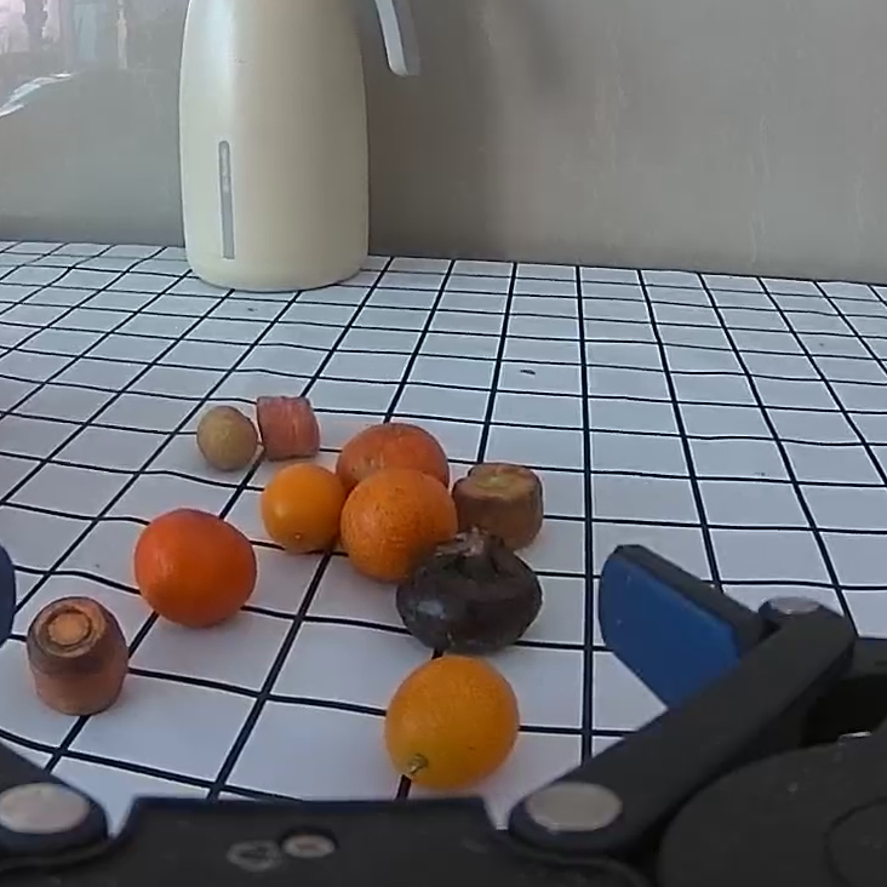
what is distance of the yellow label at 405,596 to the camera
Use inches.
I can't spot any yellow label.

Point to a tangerine, then give the depth in inches.
196,566, 11.0 inches

Find the small pale round fruit. Give the pixel, then the depth in inches.
227,436, 15.2 inches

Point to a checked tablecloth.
756,388

